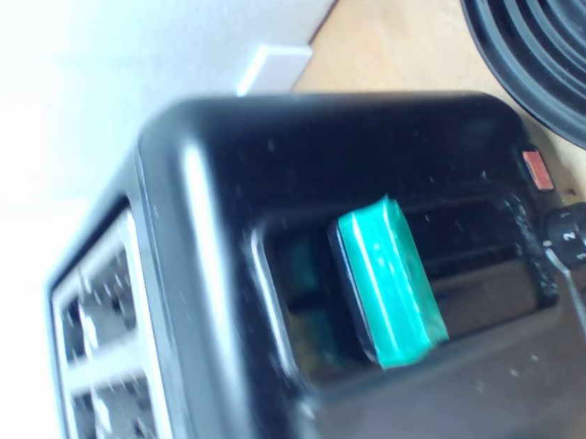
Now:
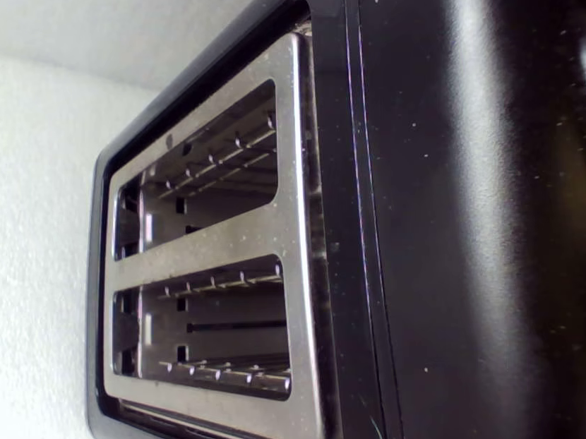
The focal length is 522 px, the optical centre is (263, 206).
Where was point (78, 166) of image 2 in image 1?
[32, 271]
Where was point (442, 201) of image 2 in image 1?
[207, 325]
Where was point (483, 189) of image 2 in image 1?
[223, 317]
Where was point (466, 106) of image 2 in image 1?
[209, 264]
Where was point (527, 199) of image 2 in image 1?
[246, 320]
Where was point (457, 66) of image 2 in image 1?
[202, 239]
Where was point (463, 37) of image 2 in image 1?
[202, 220]
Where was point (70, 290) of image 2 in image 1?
[43, 381]
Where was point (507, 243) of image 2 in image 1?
[239, 349]
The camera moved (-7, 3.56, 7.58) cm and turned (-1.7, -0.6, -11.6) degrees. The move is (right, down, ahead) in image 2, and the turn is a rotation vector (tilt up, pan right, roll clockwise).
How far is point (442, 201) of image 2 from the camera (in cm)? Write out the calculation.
In image 1: (207, 325)
Lens distortion: small
With the camera's turn undone = (207, 325) rotated by (1.7, 0.6, 11.6) degrees = (192, 296)
Shift in x = 192 - 442 = -250 px
Pixels from centre = 192 - 263 = -71 px
Depth = (focal length × move right - pixels from centre × move ahead) / shift = (522 × (-7) - (-71) × 7.58) / (-250) = (-3654 - (-538.18)) / (-250) = -3115.82 / (-250) = 12.5 cm
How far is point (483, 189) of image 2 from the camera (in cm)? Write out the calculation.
In image 1: (223, 317)
Lens distortion: small
With the camera's turn undone = (223, 317) rotated by (1.7, 0.6, 11.6) degrees = (209, 291)
Shift in x = 209 - 483 = -274 px
Pixels from centre = 209 - 263 = -54 px
Depth = (focal length × move right - pixels from centre × move ahead) / shift = (522 × (-7) - (-54) × 7.58) / (-274) = (-3654 - (-409.32)) / (-274) = -3244.68 / (-274) = 11.8 cm
